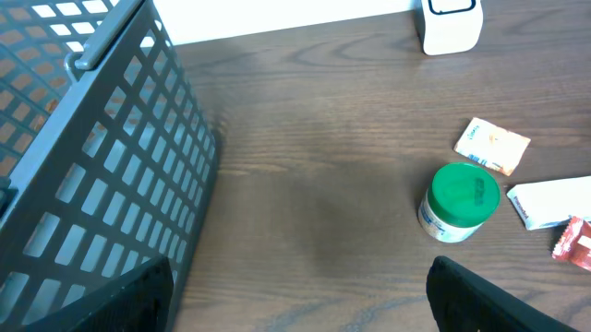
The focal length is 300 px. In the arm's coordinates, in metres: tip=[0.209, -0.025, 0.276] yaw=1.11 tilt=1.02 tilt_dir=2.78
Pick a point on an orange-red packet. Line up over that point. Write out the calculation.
Orange-red packet: at (573, 245)
Going straight down, the gripper lands at: (333, 328)
Gap right in the image ~ 0.266 m
Gap up in the image ~ 0.078 m
Image right, in the arm's axes = (cos(yaw), sin(yaw)) = (cos(1.11), sin(1.11)) = (0.445, 0.896)
Image up, in the arm's axes = (-sin(yaw), cos(yaw)) = (-0.896, 0.445)
Move = gap right * image right + gap up * image up = 0.266 * (0.445, 0.896) + 0.078 * (-0.896, 0.445) = (0.048, 0.273) m
Target = tip + move = (0.209, -0.025) + (0.048, 0.273) = (0.257, 0.248) m
Length of the move = sqrt(0.048**2 + 0.273**2) = 0.277 m
Lined up before the move (within 0.02 m)? 0.277 >= 0.02, so no
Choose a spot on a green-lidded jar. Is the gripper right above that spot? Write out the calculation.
Green-lidded jar: at (460, 202)
Going straight down, the gripper lands at: (333, 328)
Gap right in the image ~ 0.138 m
Gap up in the image ~ 0.109 m
Image right, in the arm's axes = (cos(yaw), sin(yaw)) = (cos(1.11), sin(1.11)) = (0.445, 0.896)
Image up, in the arm's axes = (-sin(yaw), cos(yaw)) = (-0.896, 0.445)
Move = gap right * image right + gap up * image up = 0.138 * (0.445, 0.896) + 0.109 * (-0.896, 0.445) = (-0.036, 0.172) m
Target = tip + move = (0.209, -0.025) + (-0.036, 0.172) = (0.173, 0.147) m
Length of the move = sqrt((-0.036)**2 + 0.172**2) = 0.176 m
Lined up (within 0.02 m)? 0.176 >= 0.02, so no
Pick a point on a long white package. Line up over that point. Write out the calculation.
Long white package: at (548, 201)
Going straight down, the gripper lands at: (333, 328)
Gap right in the image ~ 0.258 m
Gap up in the image ~ 0.128 m
Image right, in the arm's axes = (cos(yaw), sin(yaw)) = (cos(1.11), sin(1.11)) = (0.445, 0.896)
Image up, in the arm's axes = (-sin(yaw), cos(yaw)) = (-0.896, 0.445)
Move = gap right * image right + gap up * image up = 0.258 * (0.445, 0.896) + 0.128 * (-0.896, 0.445) = (0.000, 0.288) m
Target = tip + move = (0.209, -0.025) + (0.000, 0.288) = (0.209, 0.263) m
Length of the move = sqrt(0.000**2 + 0.288**2) = 0.288 m
Lined up before the move (within 0.02 m)? 0.288 >= 0.02, so no
